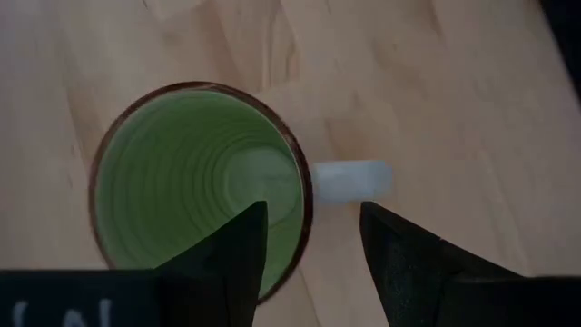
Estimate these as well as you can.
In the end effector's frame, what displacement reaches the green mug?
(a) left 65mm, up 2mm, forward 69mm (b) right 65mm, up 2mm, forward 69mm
(a) left 65mm, up 2mm, forward 69mm
